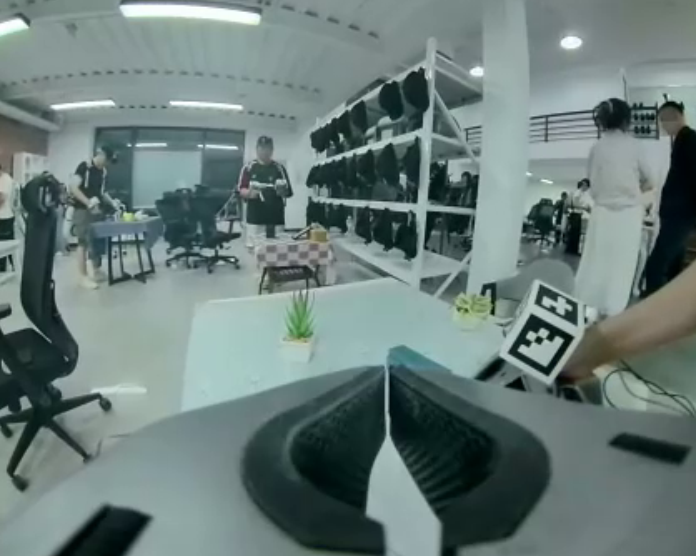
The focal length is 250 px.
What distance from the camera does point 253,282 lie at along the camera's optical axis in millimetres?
3048

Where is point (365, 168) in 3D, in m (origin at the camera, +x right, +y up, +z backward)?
(0.114, 0.780, -1.681)

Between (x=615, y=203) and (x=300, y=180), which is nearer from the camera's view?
(x=615, y=203)

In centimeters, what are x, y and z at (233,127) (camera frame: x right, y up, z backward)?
(-244.1, 299.7, -443.5)

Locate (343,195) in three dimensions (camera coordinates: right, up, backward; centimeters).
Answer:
(-5.4, 84.2, -248.3)

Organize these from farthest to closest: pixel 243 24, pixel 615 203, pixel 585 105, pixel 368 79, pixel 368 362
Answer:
1. pixel 585 105
2. pixel 368 79
3. pixel 243 24
4. pixel 615 203
5. pixel 368 362

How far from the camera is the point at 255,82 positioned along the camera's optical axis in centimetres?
323.8

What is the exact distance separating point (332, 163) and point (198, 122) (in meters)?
4.020

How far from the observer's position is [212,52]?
2.314 meters

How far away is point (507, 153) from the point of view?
1.181 metres

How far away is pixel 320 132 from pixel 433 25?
162.5 centimetres

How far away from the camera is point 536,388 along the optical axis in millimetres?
217

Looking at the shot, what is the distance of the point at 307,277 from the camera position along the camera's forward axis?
2310 millimetres

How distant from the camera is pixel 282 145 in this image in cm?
492.7

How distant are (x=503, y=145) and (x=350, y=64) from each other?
269.3cm

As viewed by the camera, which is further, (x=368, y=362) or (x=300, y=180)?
(x=300, y=180)

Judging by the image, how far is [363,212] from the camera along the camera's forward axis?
70.33 inches

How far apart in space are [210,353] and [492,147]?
1653 mm

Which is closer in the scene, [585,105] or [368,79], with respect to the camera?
[368,79]

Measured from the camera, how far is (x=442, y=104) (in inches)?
44.10

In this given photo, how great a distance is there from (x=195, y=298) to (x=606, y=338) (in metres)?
2.987

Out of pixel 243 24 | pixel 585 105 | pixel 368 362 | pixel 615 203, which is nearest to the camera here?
pixel 368 362

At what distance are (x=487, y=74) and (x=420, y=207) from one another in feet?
3.392
